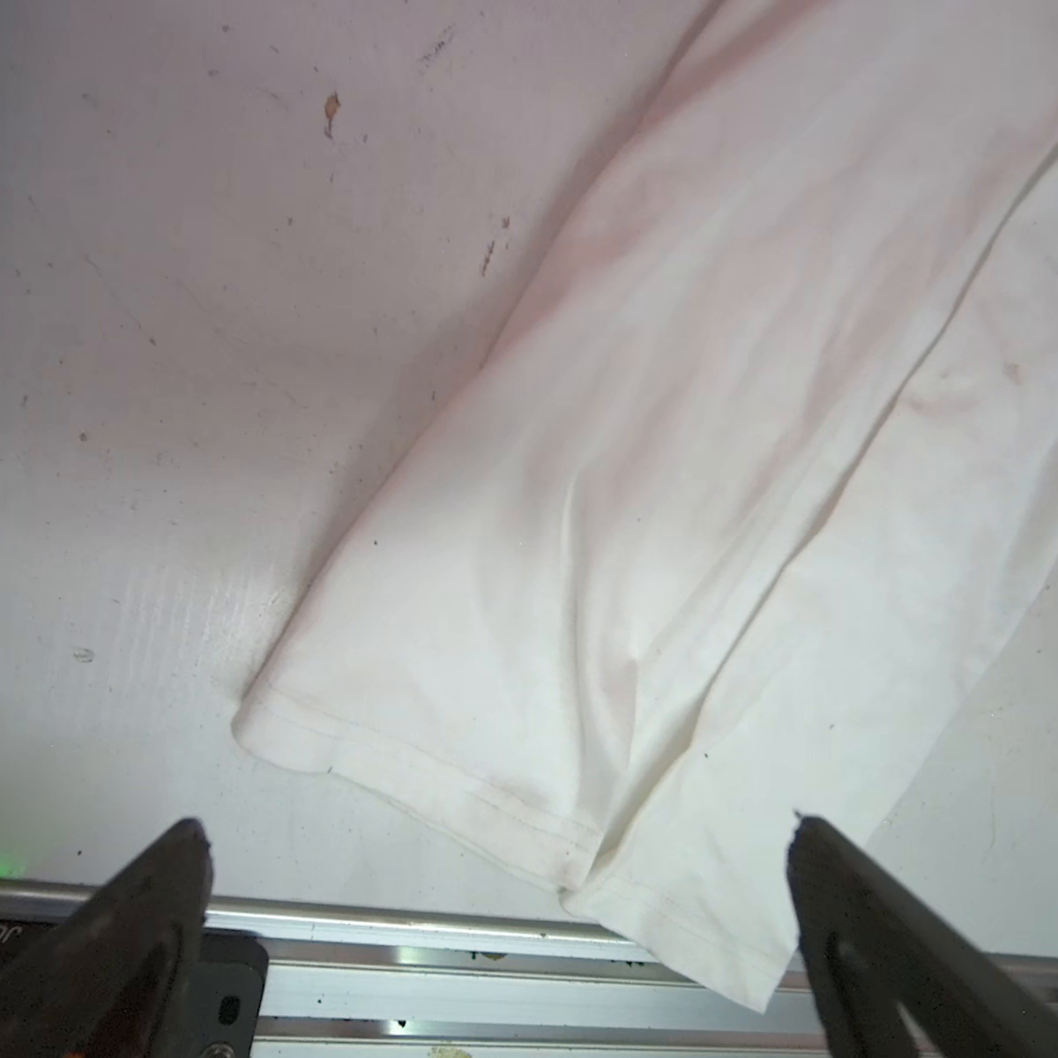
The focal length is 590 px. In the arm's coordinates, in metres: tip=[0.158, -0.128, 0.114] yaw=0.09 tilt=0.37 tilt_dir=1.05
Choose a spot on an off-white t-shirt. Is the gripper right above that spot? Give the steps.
Off-white t-shirt: pixel (701, 458)
Spot straight below the gripper: (419, 628)
Offset right in the image ≈ 0.099 m
Offset up in the image ≈ 0.052 m
Image right, in the arm's axes = (cos(yaw), sin(yaw)) = (cos(0.09), sin(0.09)) = (0.996, 0.090)
Image up, in the arm's axes = (-sin(yaw), cos(yaw)) = (-0.090, 0.996)
Move = offset right × image right + offset up × image up = 0.099 × (0.996, 0.090) + 0.052 × (-0.090, 0.996) = (0.094, 0.061) m
Target = tip + move = (0.158, -0.128) + (0.094, 0.061) = (0.252, -0.067) m
Distance to move = √(0.094² + 0.061²) = 0.112 m
Lined up (within 0.02 m)? 0.112 ≥ 0.02, so no
